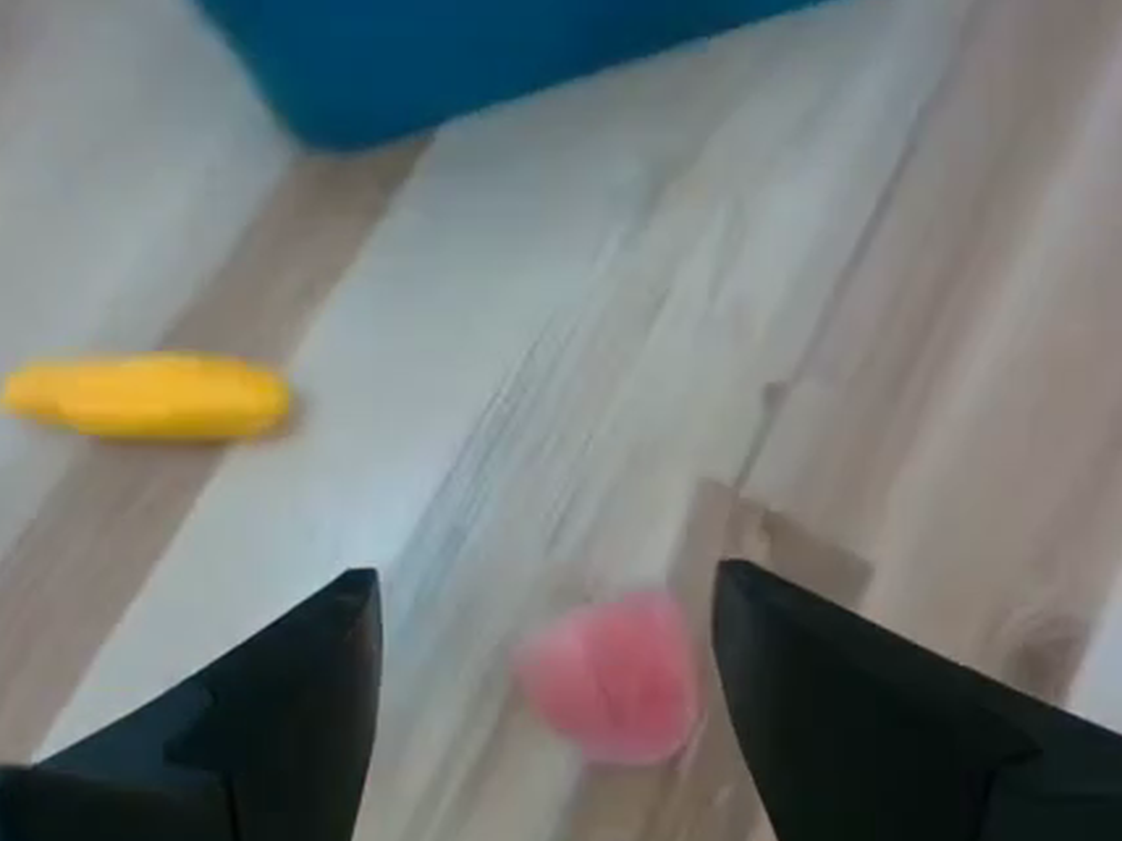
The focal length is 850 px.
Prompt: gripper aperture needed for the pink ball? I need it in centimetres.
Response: 3.3 cm

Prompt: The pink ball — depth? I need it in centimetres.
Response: 17.0 cm

